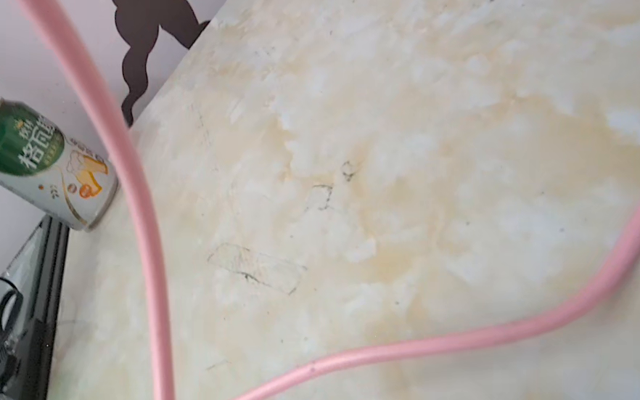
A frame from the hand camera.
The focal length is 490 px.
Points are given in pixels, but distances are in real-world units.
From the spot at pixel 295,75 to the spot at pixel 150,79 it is 11.6 inches.
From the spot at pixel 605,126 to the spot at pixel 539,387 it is 2.6 inches.
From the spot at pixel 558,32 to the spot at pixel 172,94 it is 12.2 inches.
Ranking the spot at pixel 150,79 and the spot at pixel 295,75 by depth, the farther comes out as the spot at pixel 150,79.
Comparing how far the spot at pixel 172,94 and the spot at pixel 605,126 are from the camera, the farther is the spot at pixel 172,94.
